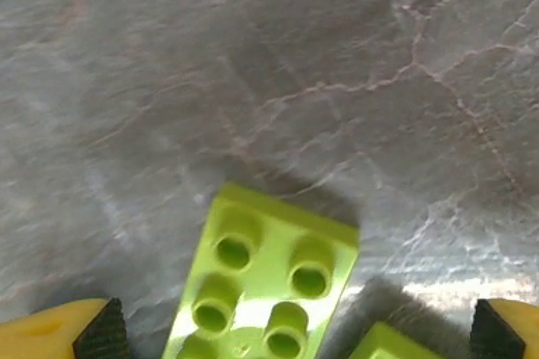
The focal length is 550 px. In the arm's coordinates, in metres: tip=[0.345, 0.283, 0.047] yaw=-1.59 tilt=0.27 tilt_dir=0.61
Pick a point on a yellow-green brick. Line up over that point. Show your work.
Yellow-green brick: pixel (254, 326)
Spot straight below the gripper: (310, 275)
Error right in the image ≈ -0.012 m
Error up in the image ≈ -0.015 m
Image right, in the arm's axes = (cos(yaw), sin(yaw)) = (cos(-1.59), sin(-1.59)) = (-0.019, -1.000)
Image up, in the arm's axes = (-sin(yaw), cos(yaw)) = (1.000, -0.019)
Move = error right × image right + error up × image up = -0.012 × (-0.019, -1.000) + (-0.015) × (1.000, -0.019) = (-0.015, 0.012) m
Target = tip + move = (0.345, 0.283) + (-0.015, 0.012) = (0.330, 0.295) m
Distance to move = √((-0.015)² + 0.012²) = 0.019 m
Lined up to begin with (within 0.02 m)? 0.019 < 0.02, so yes
